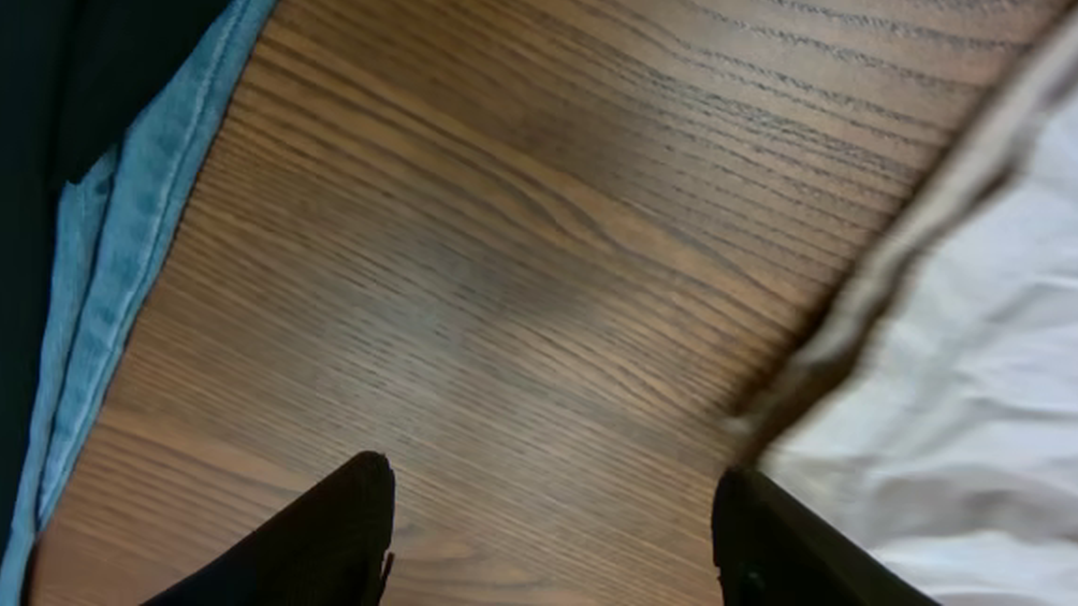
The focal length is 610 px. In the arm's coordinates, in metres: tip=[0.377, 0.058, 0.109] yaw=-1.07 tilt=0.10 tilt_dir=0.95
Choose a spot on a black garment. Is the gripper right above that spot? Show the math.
Black garment: at (88, 6)
Spot straight below the gripper: (571, 247)
Offset right in the image ≈ -0.135 m
Offset up in the image ≈ 0.074 m
Image right, in the arm's axes = (cos(yaw), sin(yaw)) = (cos(-1.07), sin(-1.07)) = (0.480, -0.877)
Image up, in the arm's axes = (-sin(yaw), cos(yaw)) = (0.877, 0.480)
Move = offset right × image right + offset up × image up = -0.135 × (0.480, -0.877) + 0.074 × (0.877, 0.480) = (0.000, 0.154) m
Goal = tip + move = (0.377, 0.058) + (0.000, 0.154) = (0.377, 0.212) m
Length of the move = √(0.000² + 0.154²) = 0.154 m
Lined up (within 0.02 m)? 0.154 ≥ 0.02, so no
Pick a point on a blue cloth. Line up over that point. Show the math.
Blue cloth: at (120, 206)
Spot straight below the gripper: (571, 247)
Offset right in the image ≈ -0.149 m
Offset up in the image ≈ 0.014 m
Image right, in the arm's axes = (cos(yaw), sin(yaw)) = (cos(-1.07), sin(-1.07)) = (0.480, -0.877)
Image up, in the arm's axes = (-sin(yaw), cos(yaw)) = (0.877, 0.480)
Move = offset right × image right + offset up × image up = -0.149 × (0.480, -0.877) + 0.014 × (0.877, 0.480) = (-0.059, 0.137) m
Goal = tip + move = (0.377, 0.058) + (-0.059, 0.137) = (0.318, 0.195) m
Length of the move = √((-0.059)² + 0.137²) = 0.149 m
Lined up before moving (within 0.02 m)? 0.149 ≥ 0.02, so no
